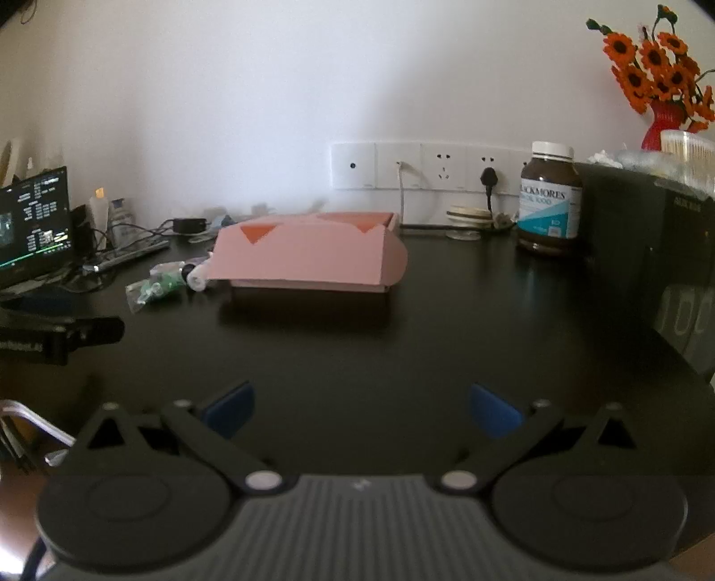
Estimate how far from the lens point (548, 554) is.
3.3 centimeters

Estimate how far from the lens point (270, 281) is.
31.9 centimeters

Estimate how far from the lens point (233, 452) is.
6.5 centimeters

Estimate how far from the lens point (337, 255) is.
28.2 centimeters

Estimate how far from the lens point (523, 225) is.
43.3 centimeters

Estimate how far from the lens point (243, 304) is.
30.2 centimeters

